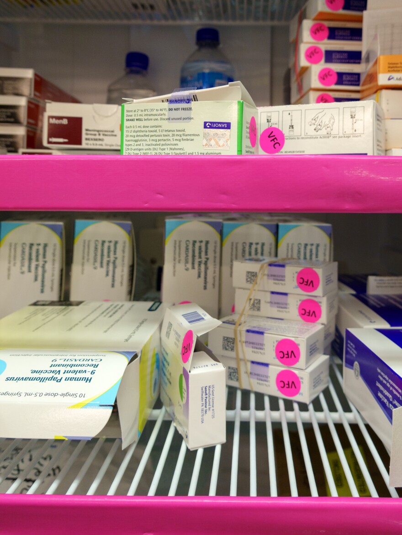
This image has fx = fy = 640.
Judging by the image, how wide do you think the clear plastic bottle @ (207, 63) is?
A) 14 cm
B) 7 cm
B) 7 cm
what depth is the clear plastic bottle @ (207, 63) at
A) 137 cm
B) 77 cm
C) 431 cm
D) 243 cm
B) 77 cm
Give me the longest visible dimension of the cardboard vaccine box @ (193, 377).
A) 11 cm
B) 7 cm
A) 11 cm
